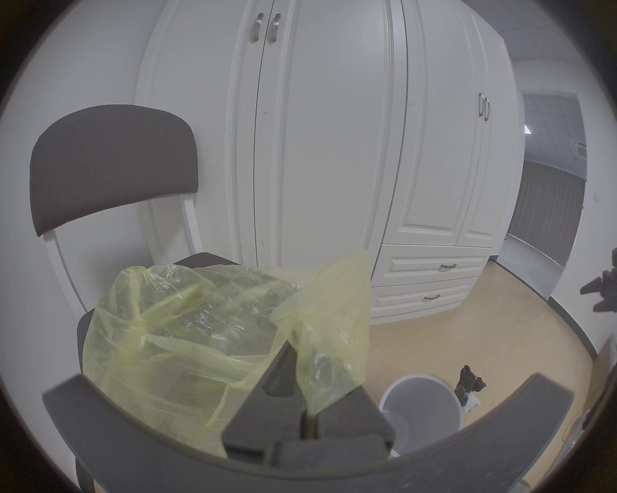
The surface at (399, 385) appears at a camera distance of 30.2 centimeters.
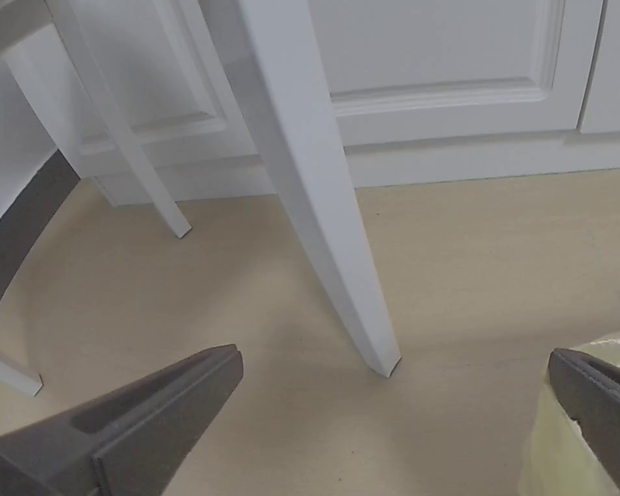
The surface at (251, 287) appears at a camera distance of 43.4 centimeters.
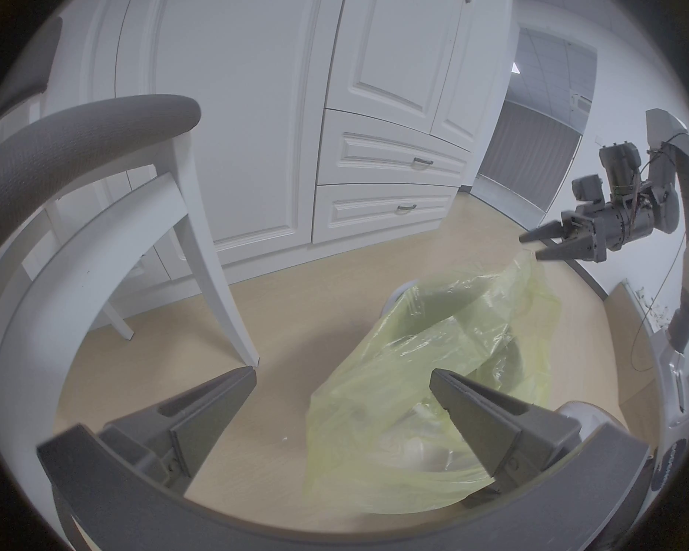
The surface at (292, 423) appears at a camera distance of 30.0 centimeters.
